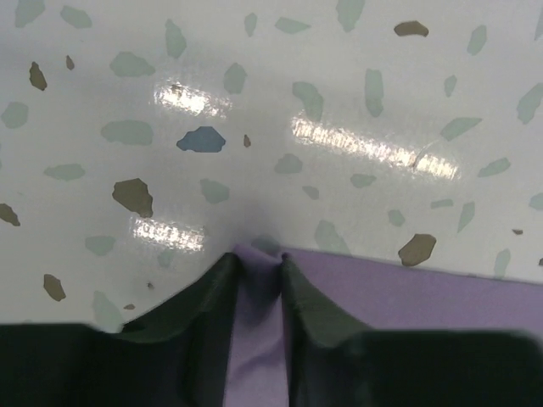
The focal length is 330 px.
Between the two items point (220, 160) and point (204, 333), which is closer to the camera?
point (204, 333)

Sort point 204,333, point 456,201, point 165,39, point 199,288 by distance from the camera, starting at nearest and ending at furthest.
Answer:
point 204,333
point 199,288
point 165,39
point 456,201

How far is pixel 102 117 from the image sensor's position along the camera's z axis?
13.4cm

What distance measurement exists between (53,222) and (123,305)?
4.9 cm

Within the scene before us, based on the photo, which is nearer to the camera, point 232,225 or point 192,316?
point 192,316

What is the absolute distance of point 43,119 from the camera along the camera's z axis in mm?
133

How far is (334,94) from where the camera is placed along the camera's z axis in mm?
137

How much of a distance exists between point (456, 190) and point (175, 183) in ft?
0.41

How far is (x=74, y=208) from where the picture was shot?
14.2 cm

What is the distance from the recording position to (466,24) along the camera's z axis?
133 mm

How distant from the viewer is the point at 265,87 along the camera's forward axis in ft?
0.44

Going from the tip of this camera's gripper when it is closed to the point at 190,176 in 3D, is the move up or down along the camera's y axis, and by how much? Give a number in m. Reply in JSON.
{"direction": "up", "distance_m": 0.037}

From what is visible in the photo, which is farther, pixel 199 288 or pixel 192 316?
pixel 199 288

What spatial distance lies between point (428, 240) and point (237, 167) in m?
0.09

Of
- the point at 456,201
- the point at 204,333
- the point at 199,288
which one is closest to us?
the point at 204,333

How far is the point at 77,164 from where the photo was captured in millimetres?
138

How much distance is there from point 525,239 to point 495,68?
8.1 cm

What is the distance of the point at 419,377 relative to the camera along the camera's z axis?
3.0 centimetres

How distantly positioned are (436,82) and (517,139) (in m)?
0.05

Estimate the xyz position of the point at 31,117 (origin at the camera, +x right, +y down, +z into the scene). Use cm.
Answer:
(-10.0, -3.6, 13.3)

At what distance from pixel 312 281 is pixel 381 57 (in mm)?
102

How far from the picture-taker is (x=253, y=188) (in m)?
0.14

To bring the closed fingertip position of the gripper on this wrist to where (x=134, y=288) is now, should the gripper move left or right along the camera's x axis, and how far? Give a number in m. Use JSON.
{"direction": "left", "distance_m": 0.058}

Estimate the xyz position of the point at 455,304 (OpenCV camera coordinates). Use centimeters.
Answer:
(8.8, 4.9, 16.2)

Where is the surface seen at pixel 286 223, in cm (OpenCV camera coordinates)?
(0.4, 0.8, 14.9)

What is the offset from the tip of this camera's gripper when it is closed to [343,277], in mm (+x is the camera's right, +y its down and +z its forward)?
(39, 9, 7)

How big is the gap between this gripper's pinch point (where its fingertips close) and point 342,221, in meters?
0.04
